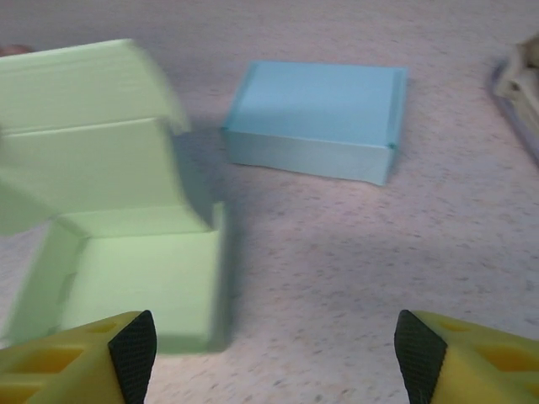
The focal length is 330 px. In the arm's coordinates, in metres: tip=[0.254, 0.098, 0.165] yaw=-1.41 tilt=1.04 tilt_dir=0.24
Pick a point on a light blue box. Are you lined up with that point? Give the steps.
Light blue box: pixel (307, 118)
Where the gripper would land if lowered vertically: (306, 380)
Error right in the picture ≈ 0.017 m
Error up in the picture ≈ 0.200 m
Picture right, in the arm's axes = (cos(yaw), sin(yaw)) = (cos(-1.41), sin(-1.41)) = (0.160, -0.987)
Picture up, in the arm's axes = (-sin(yaw), cos(yaw)) = (0.987, 0.160)
Move = error right · picture right + error up · picture up = 0.017 · (0.160, -0.987) + 0.200 · (0.987, 0.160) = (0.200, 0.015) m
Target = tip + move = (0.254, 0.098) + (0.200, 0.015) = (0.454, 0.113) m
Length of the move = √(0.200² + 0.015²) = 0.201 m
Lined up (within 0.02 m)? 0.201 ≥ 0.02, so no
